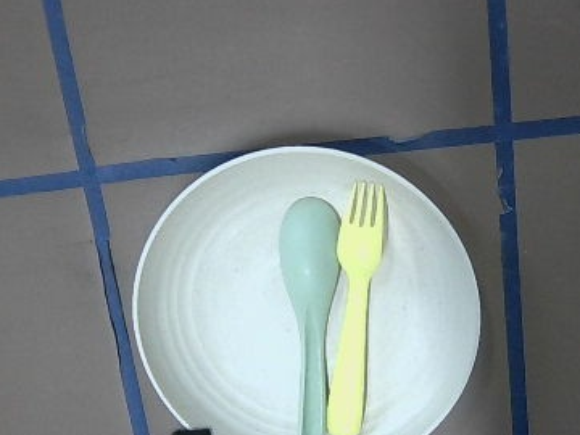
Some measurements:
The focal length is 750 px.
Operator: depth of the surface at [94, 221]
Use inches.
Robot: ~18.3 inches
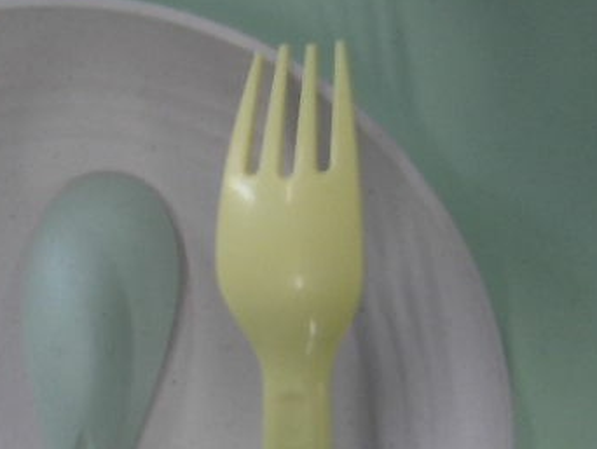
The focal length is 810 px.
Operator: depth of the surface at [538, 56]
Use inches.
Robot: ~8.3 inches
